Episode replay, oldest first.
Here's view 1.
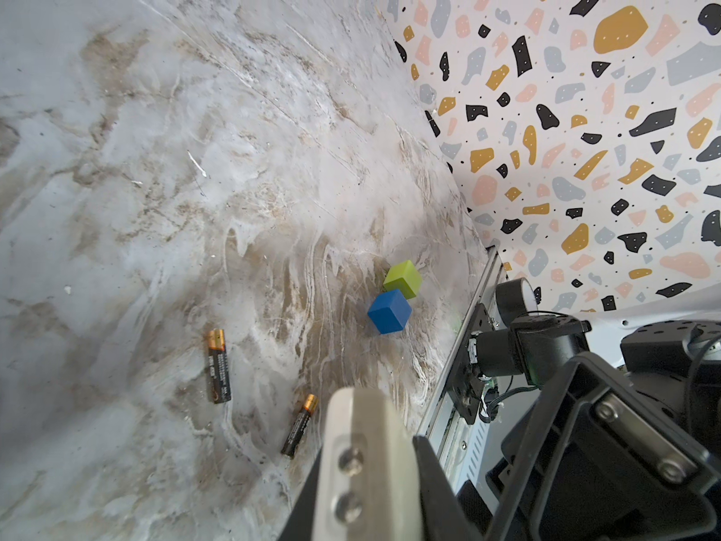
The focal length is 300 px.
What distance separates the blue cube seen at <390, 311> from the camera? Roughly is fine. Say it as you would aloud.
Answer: thirty centimetres
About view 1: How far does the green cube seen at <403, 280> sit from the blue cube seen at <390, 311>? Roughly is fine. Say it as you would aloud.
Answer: five centimetres
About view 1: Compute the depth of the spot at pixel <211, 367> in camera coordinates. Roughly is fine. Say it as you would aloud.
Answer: twenty centimetres
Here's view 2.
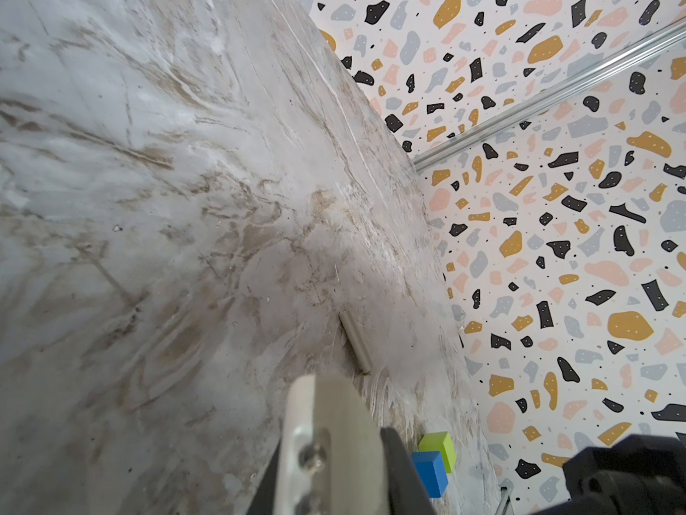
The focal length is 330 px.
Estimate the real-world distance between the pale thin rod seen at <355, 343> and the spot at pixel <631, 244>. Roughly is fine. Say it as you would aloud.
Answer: sixty-eight centimetres
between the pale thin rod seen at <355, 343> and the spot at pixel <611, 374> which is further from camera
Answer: the spot at pixel <611, 374>
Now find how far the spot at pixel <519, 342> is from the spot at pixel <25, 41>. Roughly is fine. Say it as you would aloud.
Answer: eighty-two centimetres
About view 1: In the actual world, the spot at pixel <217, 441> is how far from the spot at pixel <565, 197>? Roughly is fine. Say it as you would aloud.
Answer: sixty-nine centimetres
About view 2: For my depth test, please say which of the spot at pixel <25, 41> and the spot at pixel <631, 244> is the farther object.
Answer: the spot at pixel <631, 244>
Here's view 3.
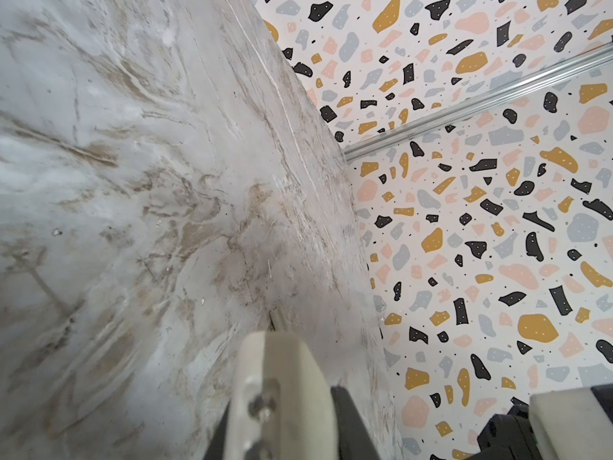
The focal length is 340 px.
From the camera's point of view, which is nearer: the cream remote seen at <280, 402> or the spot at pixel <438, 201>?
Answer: the cream remote seen at <280, 402>
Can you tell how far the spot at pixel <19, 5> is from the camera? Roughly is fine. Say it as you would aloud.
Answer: fifteen centimetres
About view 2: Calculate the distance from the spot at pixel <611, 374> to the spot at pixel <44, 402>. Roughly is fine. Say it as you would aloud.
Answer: eighty-three centimetres
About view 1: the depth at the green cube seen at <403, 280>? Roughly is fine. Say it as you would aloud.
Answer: thirty-three centimetres
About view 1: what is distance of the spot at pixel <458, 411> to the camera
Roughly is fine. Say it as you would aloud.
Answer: thirty-nine centimetres
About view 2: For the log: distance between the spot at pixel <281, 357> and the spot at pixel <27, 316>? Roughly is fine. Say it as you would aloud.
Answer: fourteen centimetres
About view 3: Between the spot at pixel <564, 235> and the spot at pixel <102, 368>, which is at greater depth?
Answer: the spot at pixel <564, 235>
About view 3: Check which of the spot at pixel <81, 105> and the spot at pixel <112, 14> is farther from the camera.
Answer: the spot at pixel <112, 14>
